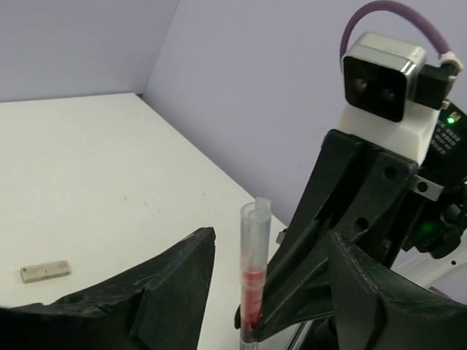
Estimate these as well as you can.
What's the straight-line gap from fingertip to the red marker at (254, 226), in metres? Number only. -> 0.023
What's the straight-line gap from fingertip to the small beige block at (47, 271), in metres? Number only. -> 0.449
